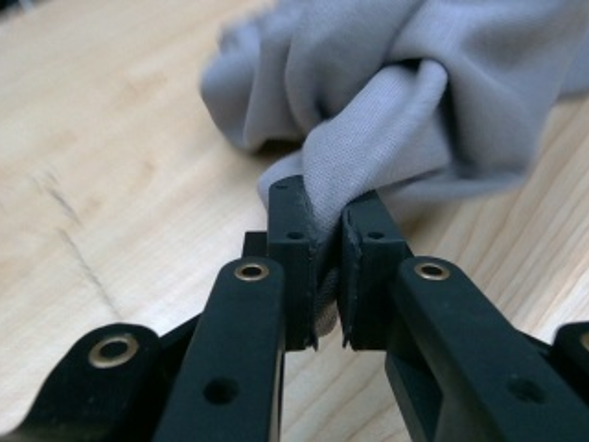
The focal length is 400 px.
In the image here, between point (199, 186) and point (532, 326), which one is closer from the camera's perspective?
point (532, 326)

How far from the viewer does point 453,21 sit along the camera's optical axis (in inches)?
4.10

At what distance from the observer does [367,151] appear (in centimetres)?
10.4

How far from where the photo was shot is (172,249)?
183mm

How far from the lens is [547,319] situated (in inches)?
5.85

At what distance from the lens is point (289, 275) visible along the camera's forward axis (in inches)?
3.32

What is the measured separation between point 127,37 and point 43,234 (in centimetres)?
17.1

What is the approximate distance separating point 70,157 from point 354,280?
20.3cm

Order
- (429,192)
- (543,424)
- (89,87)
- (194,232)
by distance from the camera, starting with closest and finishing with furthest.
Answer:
1. (543,424)
2. (429,192)
3. (194,232)
4. (89,87)

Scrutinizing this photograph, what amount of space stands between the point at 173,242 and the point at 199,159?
5.2 centimetres

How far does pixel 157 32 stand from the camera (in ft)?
0.956

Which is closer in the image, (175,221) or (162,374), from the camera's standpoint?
(162,374)

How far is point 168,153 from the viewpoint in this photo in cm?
21.9

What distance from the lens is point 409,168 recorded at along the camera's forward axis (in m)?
0.116

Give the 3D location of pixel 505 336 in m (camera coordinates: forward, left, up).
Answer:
(0.060, -0.032, -0.017)

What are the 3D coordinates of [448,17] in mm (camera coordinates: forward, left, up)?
(105, -40, 54)

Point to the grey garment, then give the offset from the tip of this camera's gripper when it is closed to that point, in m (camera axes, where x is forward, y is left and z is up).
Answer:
(378, 118), offset (-0.004, -0.014, 0.030)
